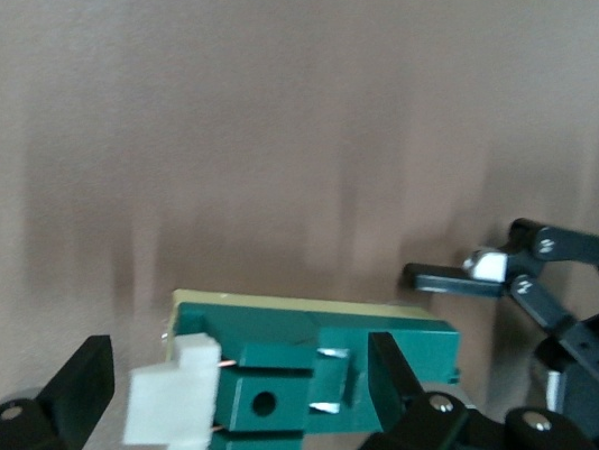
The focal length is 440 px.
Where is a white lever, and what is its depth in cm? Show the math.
Pixel: (172, 404)
Edges: (130, 384), (216, 395)
Size in pixels = √((216 − 130)² + (395 − 384)²) = 87 px
True size ≈ 2.6 cm
Depth = focal length × true size / size in pixels = 440 × 2.6 / 87 = 13.1 cm
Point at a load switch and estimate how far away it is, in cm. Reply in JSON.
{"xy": [312, 343], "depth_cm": 14.7}
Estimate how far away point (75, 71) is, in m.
0.162
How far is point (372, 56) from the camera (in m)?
0.195
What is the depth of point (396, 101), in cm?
20.0
